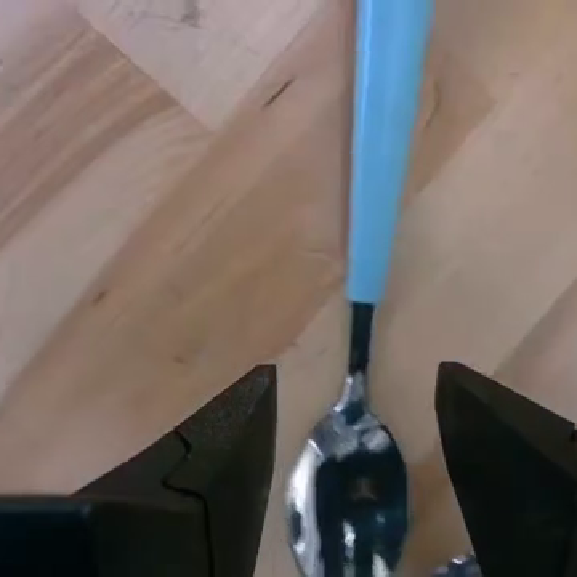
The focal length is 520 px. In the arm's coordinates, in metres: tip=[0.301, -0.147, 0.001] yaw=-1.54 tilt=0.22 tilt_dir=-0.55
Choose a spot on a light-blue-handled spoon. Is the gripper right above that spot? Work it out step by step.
Light-blue-handled spoon: at (348, 512)
Spot straight below the gripper: (347, 363)
Error right in the image ≈ -0.002 m
Error up in the image ≈ -0.031 m
Image right, in the arm's axes = (cos(yaw), sin(yaw)) = (cos(-1.54), sin(-1.54)) = (0.031, -1.000)
Image up, in the arm's axes = (-sin(yaw), cos(yaw)) = (1.000, 0.031)
Move = error right · image right + error up · image up = -0.002 · (0.031, -1.000) + (-0.031) · (1.000, 0.031) = (-0.031, 0.001) m
Goal = tip + move = (0.301, -0.147) + (-0.031, 0.001) = (0.270, -0.146) m
Length of the move = √((-0.031)² + 0.001²) = 0.031 m
Lined up (within 0.02 m)? 0.031 ≥ 0.02, so no
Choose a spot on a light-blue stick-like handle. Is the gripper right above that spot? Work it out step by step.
Light-blue stick-like handle: at (380, 95)
Spot straight below the gripper: (347, 363)
Error right in the image ≈ 0.005 m
Error up in the image ≈ 0.059 m
Image right, in the arm's axes = (cos(yaw), sin(yaw)) = (cos(-1.54), sin(-1.54)) = (0.031, -1.000)
Image up, in the arm's axes = (-sin(yaw), cos(yaw)) = (1.000, 0.031)
Move = error right · image right + error up · image up = 0.005 · (0.031, -1.000) + 0.059 · (1.000, 0.031) = (0.059, -0.003) m
Goal = tip + move = (0.301, -0.147) + (0.059, -0.003) = (0.360, -0.150) m
Length of the move = √(0.059² + (-0.003)²) = 0.059 m
Lined up (within 0.02 m)? 0.059 ≥ 0.02, so no
